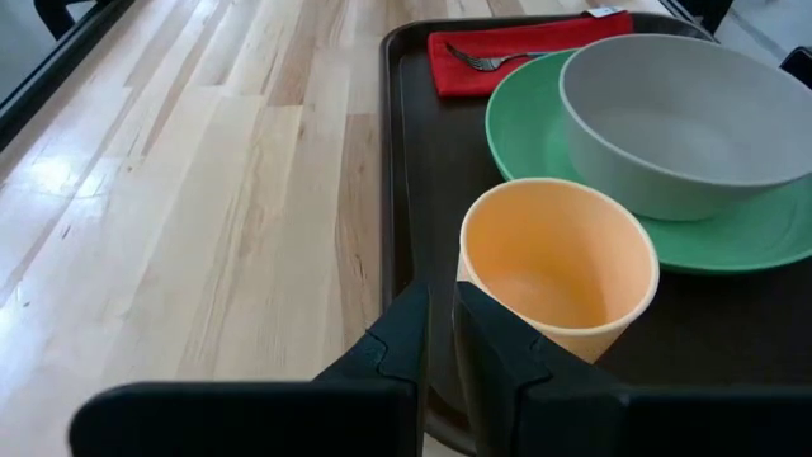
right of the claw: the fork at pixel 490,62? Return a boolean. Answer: true
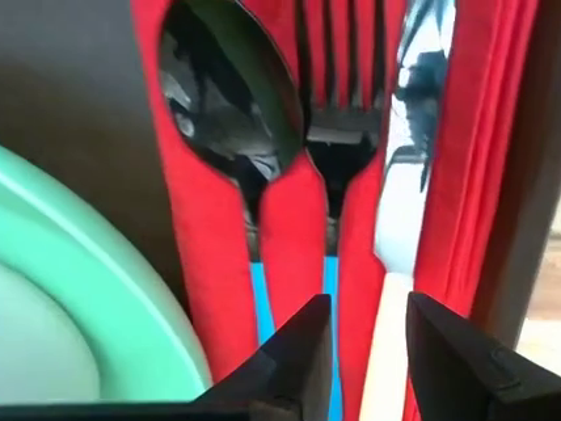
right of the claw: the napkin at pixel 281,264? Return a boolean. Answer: false
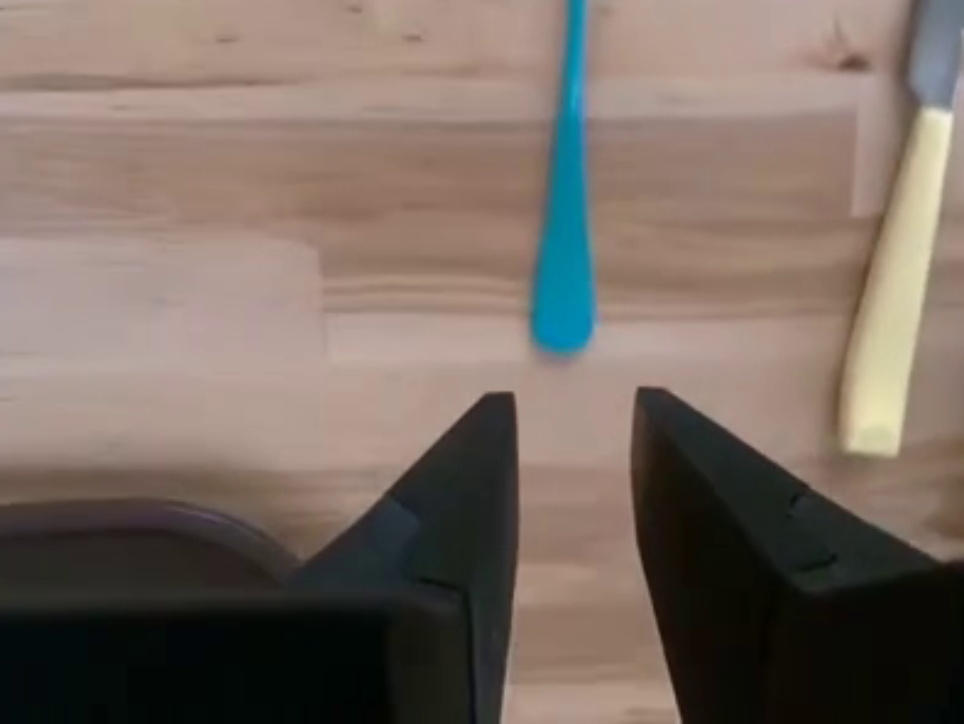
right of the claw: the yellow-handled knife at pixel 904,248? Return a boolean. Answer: true
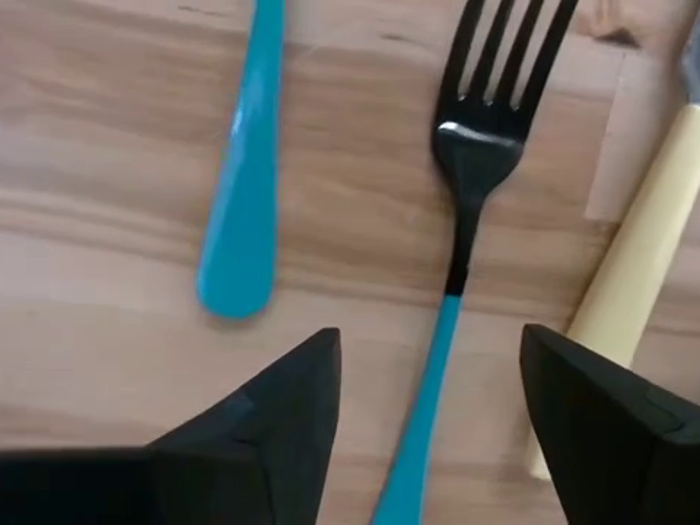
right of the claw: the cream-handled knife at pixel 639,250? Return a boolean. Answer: true
